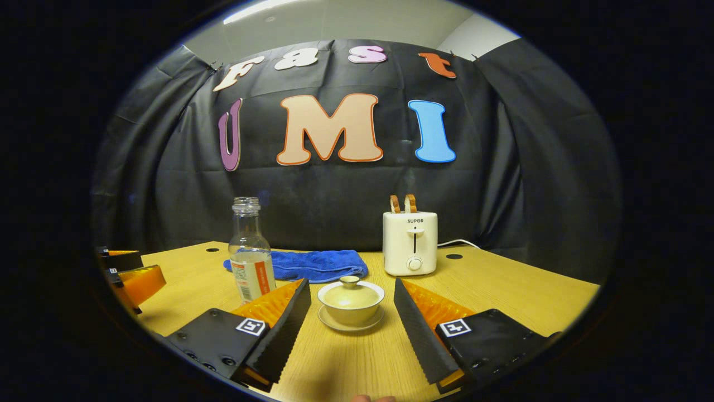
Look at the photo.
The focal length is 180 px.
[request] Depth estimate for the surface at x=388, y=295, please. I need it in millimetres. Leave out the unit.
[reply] 299
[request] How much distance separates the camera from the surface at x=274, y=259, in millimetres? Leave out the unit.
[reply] 429
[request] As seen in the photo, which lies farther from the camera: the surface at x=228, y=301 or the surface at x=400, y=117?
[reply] surface at x=400, y=117
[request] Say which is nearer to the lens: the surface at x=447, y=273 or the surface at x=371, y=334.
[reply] surface at x=371, y=334
